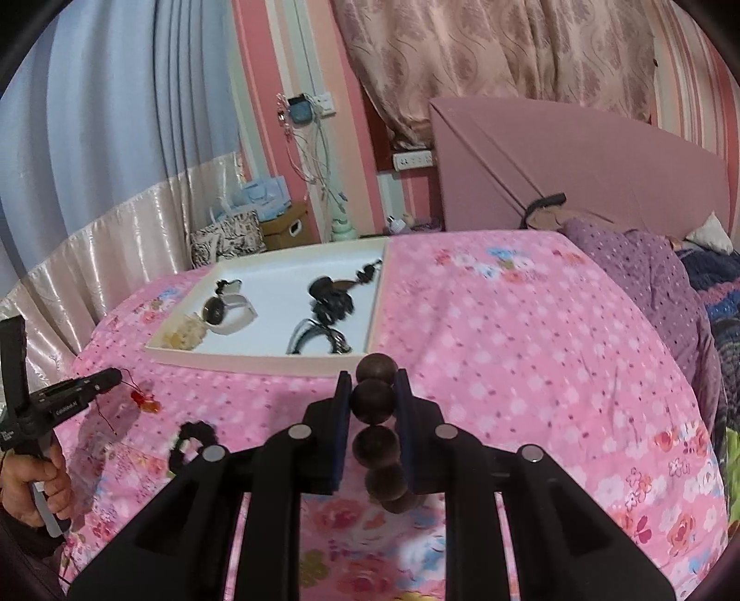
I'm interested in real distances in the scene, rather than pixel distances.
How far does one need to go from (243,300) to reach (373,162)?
830 millimetres

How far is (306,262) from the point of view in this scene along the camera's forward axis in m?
0.47

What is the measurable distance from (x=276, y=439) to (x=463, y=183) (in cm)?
96.7

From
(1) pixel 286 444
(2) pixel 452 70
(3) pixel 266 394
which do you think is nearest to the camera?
(1) pixel 286 444

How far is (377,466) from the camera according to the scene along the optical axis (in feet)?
0.35

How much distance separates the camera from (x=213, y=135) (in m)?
0.86

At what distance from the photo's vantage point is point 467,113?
764 mm

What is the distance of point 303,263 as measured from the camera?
46.5 cm

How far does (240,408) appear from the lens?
251 mm

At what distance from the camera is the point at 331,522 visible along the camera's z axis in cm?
15.3

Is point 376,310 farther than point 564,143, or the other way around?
point 564,143

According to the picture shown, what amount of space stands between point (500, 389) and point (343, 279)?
268 millimetres

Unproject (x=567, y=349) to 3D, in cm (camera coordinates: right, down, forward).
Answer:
(19.1, 4.4, 22.7)

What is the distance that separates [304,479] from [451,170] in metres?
0.97

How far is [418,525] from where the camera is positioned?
0.470 feet

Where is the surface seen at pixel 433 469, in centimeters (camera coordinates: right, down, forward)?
(1.7, 4.4, 6.6)

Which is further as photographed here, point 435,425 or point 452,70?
point 452,70
